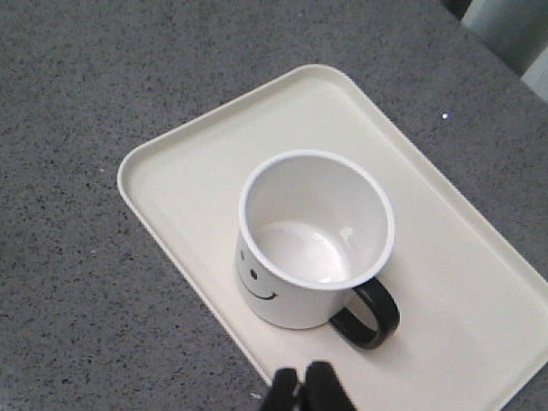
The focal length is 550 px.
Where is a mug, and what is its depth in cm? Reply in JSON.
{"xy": [314, 246], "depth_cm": 40.3}
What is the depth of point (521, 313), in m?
0.42
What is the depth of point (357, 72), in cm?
50.0
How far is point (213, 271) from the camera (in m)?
0.39
